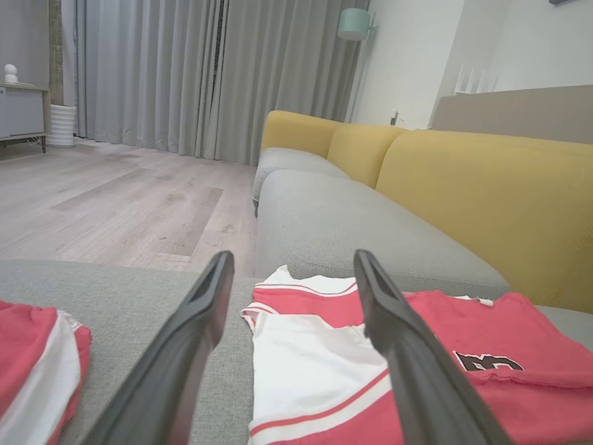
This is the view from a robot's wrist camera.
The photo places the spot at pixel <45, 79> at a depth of 259 cm.
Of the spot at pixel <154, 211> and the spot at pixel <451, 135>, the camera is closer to the spot at pixel <451, 135>.
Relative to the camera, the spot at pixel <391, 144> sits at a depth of 163 cm.
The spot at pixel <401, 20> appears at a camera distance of 243 cm.
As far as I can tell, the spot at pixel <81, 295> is 31 cm from the camera.
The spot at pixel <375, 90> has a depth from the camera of 274 cm.
